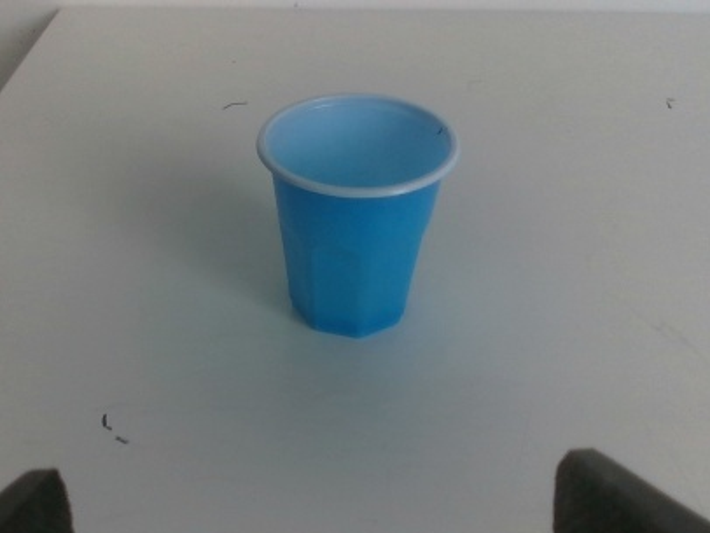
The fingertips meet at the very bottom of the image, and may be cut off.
Give the vertical distance between the gripper's pointing direction and the cup in the hand-mounted camera view.
=> up: 5 mm
side-to-side offset of the cup from fingertips
=> right: 18 mm
How far forward, along the gripper's axis, is the cup from the tips of the jaws?
=> about 164 mm
